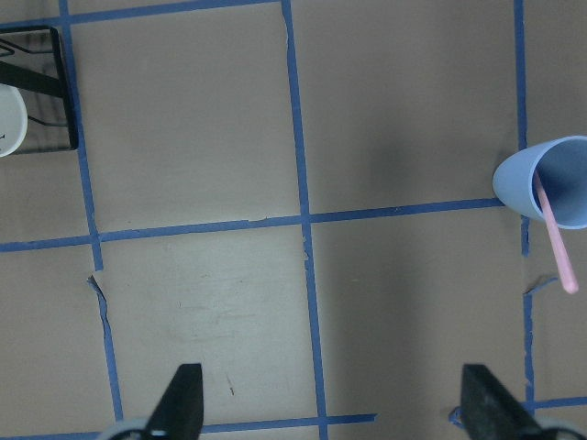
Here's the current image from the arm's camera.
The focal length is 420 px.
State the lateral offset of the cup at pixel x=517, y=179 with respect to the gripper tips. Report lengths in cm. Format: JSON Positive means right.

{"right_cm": 19}

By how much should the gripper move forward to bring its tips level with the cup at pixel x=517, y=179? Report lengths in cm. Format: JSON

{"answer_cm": 23}

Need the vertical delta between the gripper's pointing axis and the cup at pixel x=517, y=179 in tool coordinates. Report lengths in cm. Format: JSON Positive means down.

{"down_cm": -7}

